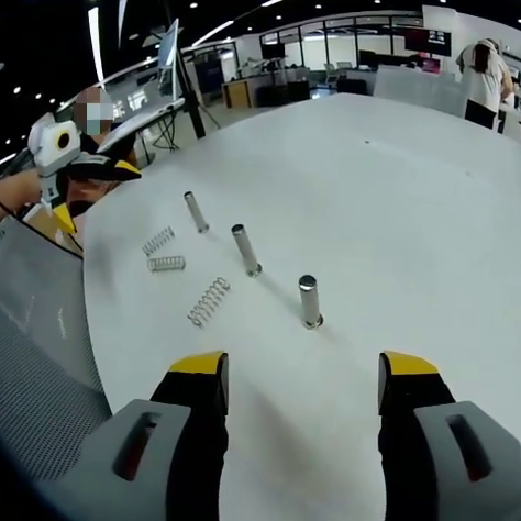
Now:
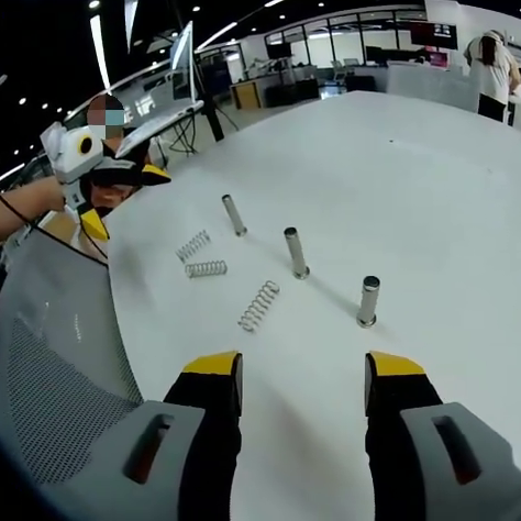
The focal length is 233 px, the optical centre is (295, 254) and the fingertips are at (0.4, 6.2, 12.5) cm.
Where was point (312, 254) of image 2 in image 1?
[266, 252]
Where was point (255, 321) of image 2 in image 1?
[204, 316]
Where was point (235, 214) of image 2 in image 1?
[197, 211]
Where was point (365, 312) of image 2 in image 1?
[309, 313]
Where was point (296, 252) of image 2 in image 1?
[245, 249]
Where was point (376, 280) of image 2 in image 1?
[312, 280]
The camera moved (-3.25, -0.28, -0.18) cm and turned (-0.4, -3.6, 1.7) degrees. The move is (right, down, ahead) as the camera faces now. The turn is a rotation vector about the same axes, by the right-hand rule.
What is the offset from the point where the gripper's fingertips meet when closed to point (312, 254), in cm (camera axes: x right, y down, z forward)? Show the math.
In image 1: (266, 252)
Lens distortion: small
Without the rotation = (266, 252) rotated by (0.4, 3.6, -1.7) degrees = (281, 251)
Parallax in x = 281 − 312 = -31 px
Pixels from centre = 281 − 295 = -14 px
Depth = (focal length × move right − pixels from centre × move ahead) / parallax = (233 × (-3.25) − (-14) × (-0.18)) / (-31) = (-757.25 − 2.52) / (-31) = -759.77 / (-31) = 24.5 cm
Right of the camera = (x − centre x) × depth / focal length = (312 − 295) × 24.5 / 233 = 1.8 cm
Down from the camera = (y − centre y) × depth / focal length = (254 − 254) × 24.5 / 233 = 0.0 cm
From the fingertips = (right, down, depth) − fingertips = (1.8, 0.0, 24.5) − (0.4, 6.2, 12.5) = (1.4, -6.2, 12.0) cm
Would closing now pinch that exact spot? no
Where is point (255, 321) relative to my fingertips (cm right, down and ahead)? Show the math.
In image 1: (204, 316)
Lens distortion: too large to triangulate
Depth by eye ≈ 20.8 cm
Right of the camera ≈ -3.7 cm
Down from the camera ≈ 6.2 cm
From the fingertips = (right, down, depth) − fingertips = (-3.7, 6.2, 20.8) − (0.4, 6.2, 12.5) = (-4.1, 0.0, 8.3) cm
Would closing now pinch that exact spot? no
